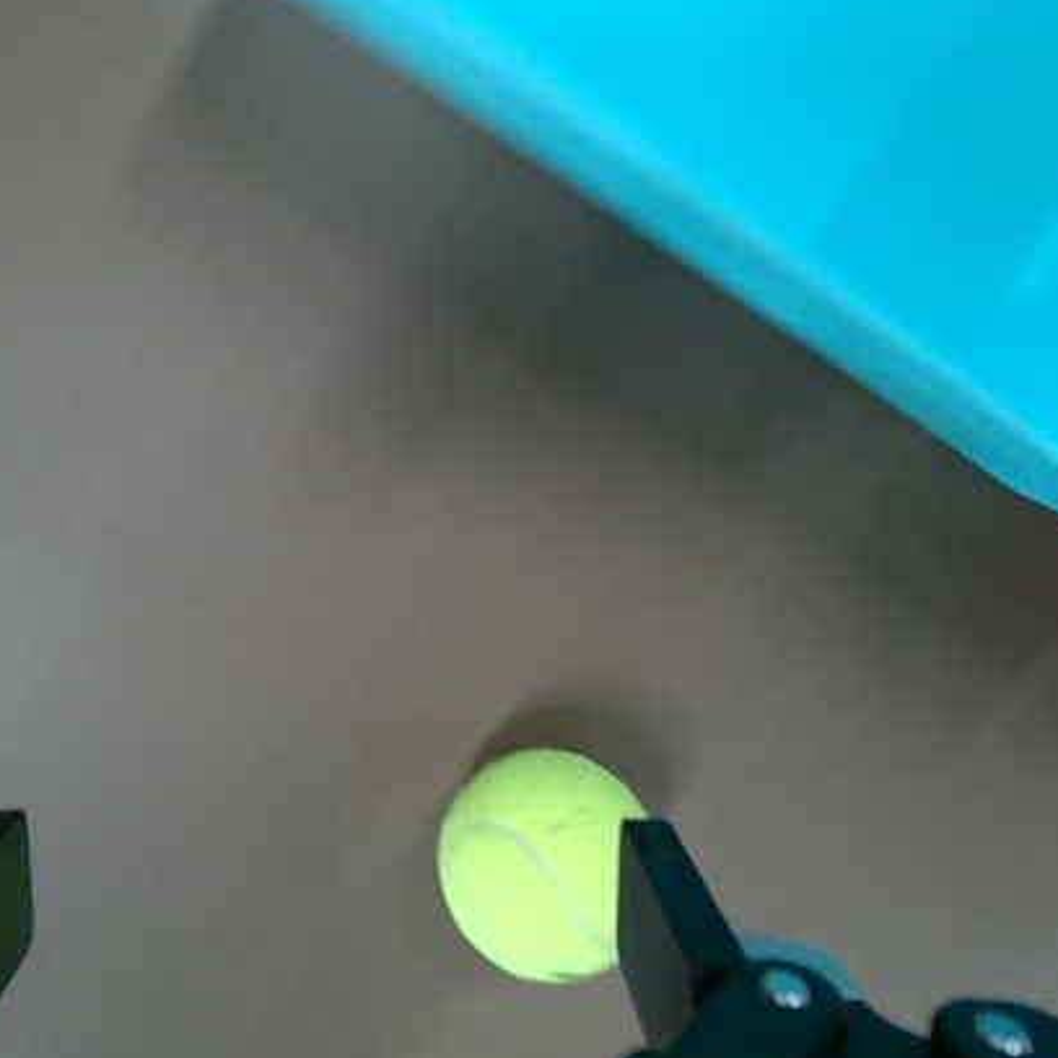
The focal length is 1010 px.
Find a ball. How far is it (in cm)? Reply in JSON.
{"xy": [538, 862], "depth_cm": 28.4}
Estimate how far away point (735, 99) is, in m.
0.293
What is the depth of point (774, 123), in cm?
29.4
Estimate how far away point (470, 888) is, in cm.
29.2
